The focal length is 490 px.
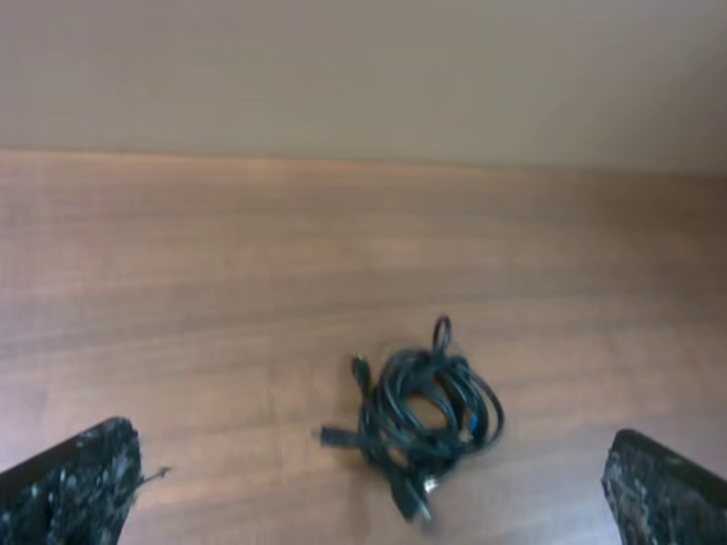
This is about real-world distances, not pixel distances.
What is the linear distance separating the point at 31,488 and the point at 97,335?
0.379 metres

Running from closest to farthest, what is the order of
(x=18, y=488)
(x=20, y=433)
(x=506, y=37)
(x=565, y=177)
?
(x=18, y=488) < (x=20, y=433) < (x=506, y=37) < (x=565, y=177)

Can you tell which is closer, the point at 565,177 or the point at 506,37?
the point at 506,37

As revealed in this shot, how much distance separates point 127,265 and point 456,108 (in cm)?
41.9

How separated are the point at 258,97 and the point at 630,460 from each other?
1.746 feet

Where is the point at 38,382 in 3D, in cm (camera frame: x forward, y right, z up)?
(37.2, -24.2, -8.2)

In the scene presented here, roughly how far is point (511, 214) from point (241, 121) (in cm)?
35.5

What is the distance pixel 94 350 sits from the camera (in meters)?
0.398

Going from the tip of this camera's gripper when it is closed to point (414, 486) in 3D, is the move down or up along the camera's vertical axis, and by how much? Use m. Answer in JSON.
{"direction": "down", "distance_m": 0.127}

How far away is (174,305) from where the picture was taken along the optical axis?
44.1 centimetres

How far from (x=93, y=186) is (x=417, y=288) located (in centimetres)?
34.7

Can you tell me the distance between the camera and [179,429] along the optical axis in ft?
1.222

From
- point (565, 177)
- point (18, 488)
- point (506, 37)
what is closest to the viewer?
point (18, 488)

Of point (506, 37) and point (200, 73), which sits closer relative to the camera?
point (200, 73)

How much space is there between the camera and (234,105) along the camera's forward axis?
54.0 centimetres

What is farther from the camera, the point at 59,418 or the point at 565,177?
the point at 565,177

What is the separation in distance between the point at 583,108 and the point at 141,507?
2.228 ft

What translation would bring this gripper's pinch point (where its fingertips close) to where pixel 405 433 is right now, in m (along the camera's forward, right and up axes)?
(0.285, 0.030, -0.091)

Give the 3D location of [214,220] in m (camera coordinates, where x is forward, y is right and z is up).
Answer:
(0.515, -0.154, 0.054)

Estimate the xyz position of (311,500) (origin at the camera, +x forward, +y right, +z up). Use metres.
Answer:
(0.361, -0.038, -0.168)

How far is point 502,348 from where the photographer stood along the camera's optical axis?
1.621 feet

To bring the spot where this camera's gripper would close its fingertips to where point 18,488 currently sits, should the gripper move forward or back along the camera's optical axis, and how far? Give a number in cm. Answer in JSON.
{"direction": "back", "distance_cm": 2.9}

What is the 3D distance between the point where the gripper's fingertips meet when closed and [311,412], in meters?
0.323

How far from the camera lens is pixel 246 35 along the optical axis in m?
0.484

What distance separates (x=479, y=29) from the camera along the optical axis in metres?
0.534

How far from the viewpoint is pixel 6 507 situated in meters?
0.064

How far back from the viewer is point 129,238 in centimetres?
47.6
